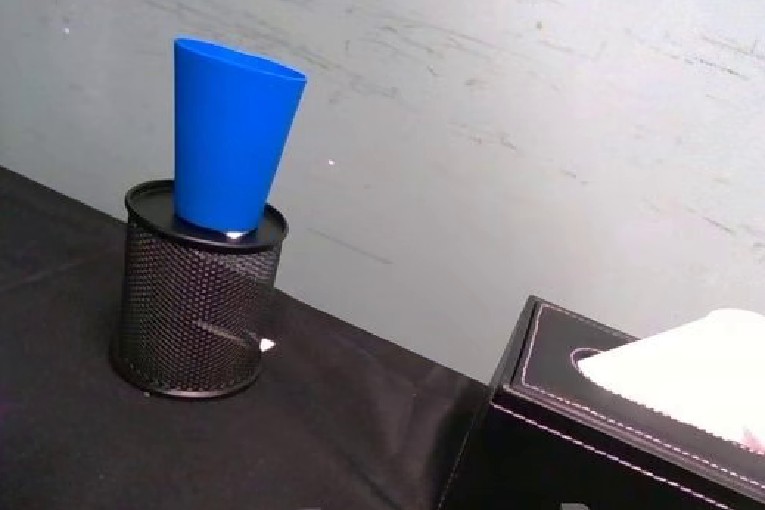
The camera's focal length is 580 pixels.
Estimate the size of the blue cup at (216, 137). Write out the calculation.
Actual span ≈ 9.3 cm
Edges: (191, 221), (243, 53)
Span in pixels = √((243 − 191)² + (221 − 53)²) = 176 px
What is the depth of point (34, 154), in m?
0.852
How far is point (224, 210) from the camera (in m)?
0.291
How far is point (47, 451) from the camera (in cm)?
26.8
